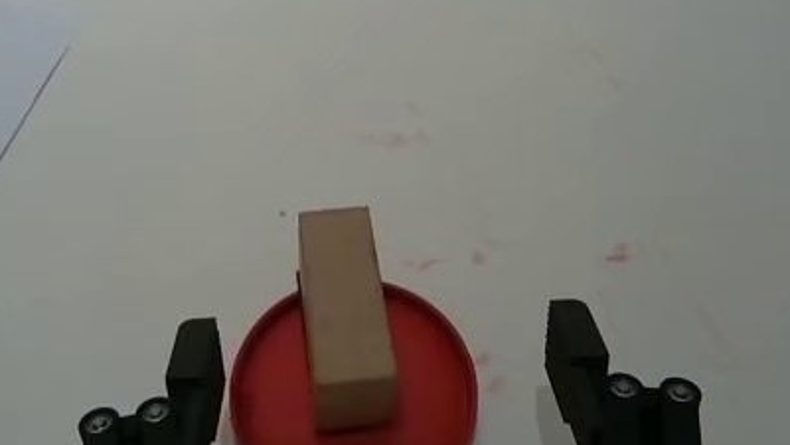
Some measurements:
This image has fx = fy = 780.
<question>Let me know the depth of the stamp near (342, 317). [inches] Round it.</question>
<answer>About 7 inches</answer>
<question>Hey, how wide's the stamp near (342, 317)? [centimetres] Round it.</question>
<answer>About 2 centimetres</answer>
